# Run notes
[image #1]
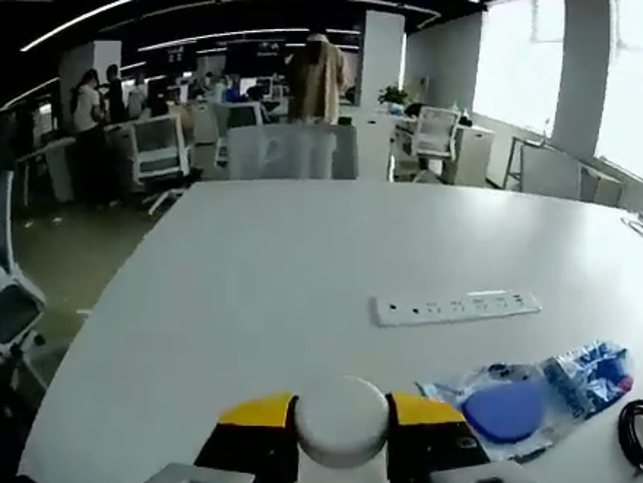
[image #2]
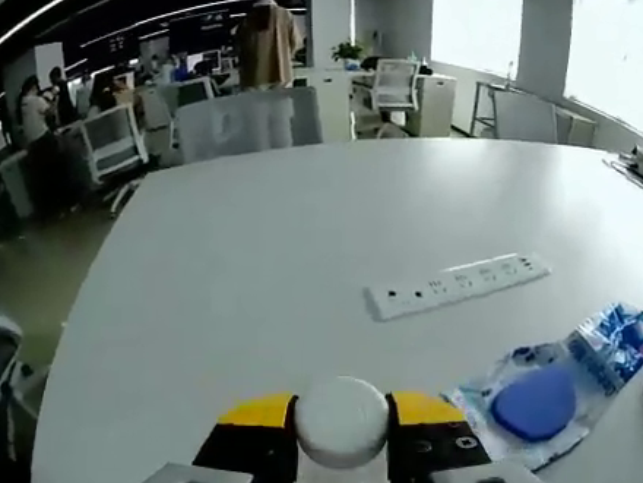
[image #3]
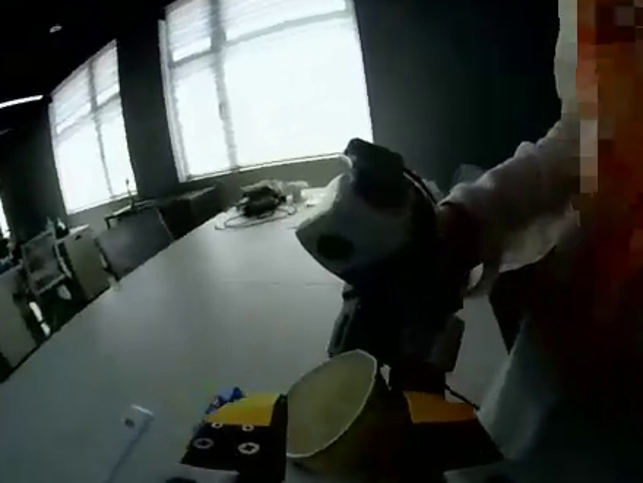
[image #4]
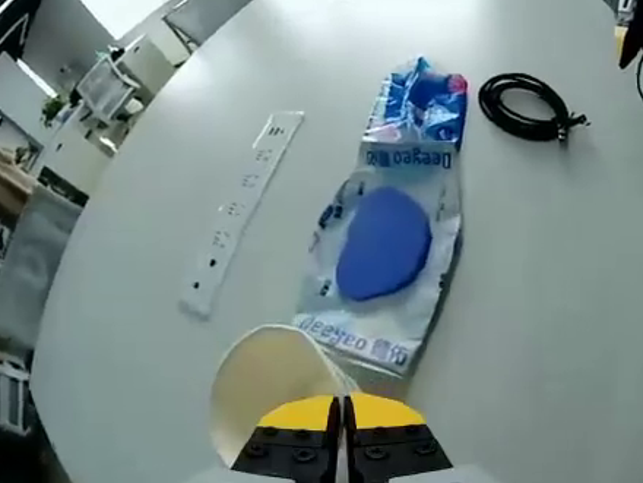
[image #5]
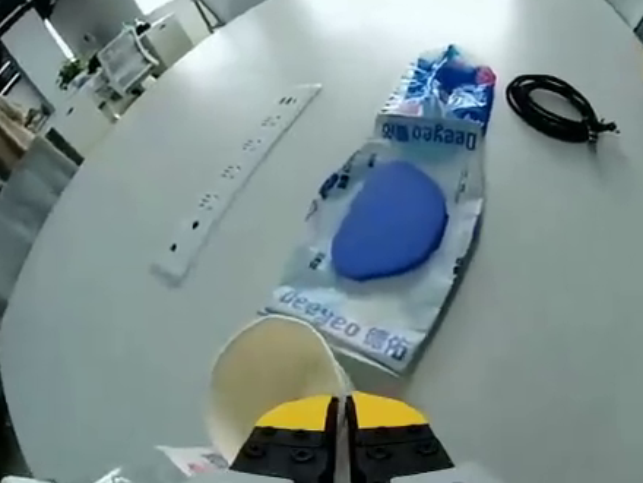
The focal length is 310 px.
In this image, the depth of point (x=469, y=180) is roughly 21.7 centimetres.
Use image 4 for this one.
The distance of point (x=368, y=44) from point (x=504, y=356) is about 49.2 centimetres.
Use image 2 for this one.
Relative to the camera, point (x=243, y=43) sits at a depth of 205.0 centimetres.
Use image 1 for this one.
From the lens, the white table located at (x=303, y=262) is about 52.6 centimetres away.
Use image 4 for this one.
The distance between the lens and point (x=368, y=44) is 44.1 centimetres.
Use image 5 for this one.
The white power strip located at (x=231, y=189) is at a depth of 31.3 centimetres.
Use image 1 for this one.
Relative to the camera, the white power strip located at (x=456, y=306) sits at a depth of 42.6 centimetres.
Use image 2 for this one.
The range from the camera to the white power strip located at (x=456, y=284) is 36.9 centimetres.
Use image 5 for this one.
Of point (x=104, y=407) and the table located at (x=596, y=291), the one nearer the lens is the table located at (x=596, y=291).
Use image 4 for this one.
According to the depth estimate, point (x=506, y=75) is 28.8 centimetres from the camera.
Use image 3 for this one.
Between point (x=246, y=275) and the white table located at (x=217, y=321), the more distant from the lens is point (x=246, y=275).
